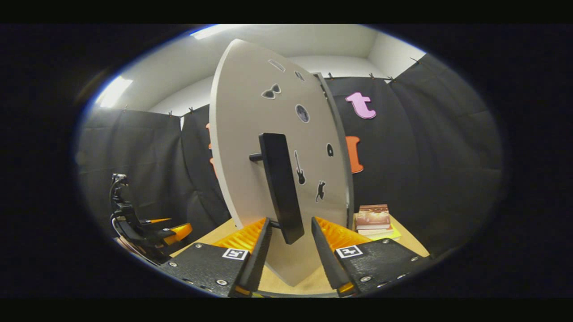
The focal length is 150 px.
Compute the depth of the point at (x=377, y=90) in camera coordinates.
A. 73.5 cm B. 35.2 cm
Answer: A
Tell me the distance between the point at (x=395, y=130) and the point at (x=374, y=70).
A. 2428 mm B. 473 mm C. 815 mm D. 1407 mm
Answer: D
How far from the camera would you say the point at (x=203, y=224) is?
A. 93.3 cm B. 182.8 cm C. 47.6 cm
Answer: A
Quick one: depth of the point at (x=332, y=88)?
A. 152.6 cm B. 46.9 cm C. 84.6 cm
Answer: C
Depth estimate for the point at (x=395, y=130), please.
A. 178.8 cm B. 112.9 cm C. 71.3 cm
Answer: C
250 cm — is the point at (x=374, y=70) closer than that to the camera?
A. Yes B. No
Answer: A
